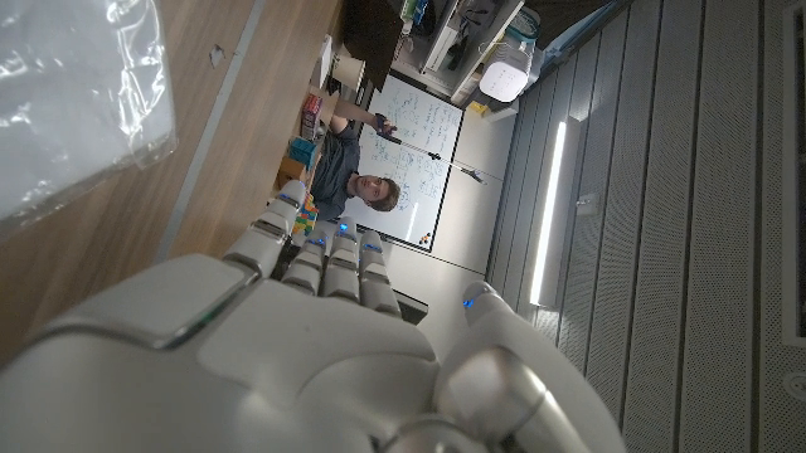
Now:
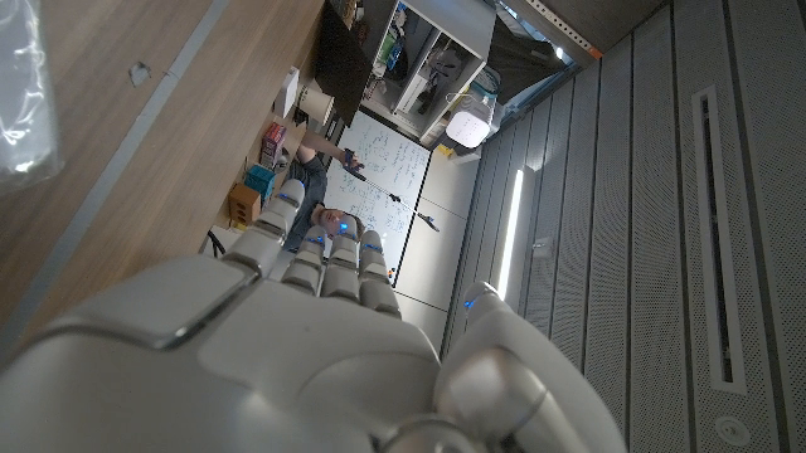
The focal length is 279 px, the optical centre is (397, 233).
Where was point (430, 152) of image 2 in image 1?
[462, 111]
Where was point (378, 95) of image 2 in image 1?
[405, 54]
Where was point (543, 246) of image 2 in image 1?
[588, 202]
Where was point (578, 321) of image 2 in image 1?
[627, 279]
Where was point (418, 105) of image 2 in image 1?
[448, 60]
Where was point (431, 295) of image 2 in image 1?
[467, 258]
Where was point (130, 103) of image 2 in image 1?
[211, 84]
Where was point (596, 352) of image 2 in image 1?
[646, 310]
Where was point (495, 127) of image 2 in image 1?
[534, 76]
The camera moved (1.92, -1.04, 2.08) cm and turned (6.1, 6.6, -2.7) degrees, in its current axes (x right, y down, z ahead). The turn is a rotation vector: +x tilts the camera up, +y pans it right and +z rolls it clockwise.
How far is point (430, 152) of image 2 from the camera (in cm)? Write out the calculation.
In image 1: (462, 111)
Lens distortion: small, but non-square pixels can throw off triangulation
Depth ≈ 251.1 cm
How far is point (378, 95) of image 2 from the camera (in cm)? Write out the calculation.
In image 1: (405, 54)
Lens distortion: small, but non-square pixels can throw off triangulation
Depth ≈ 248.4 cm
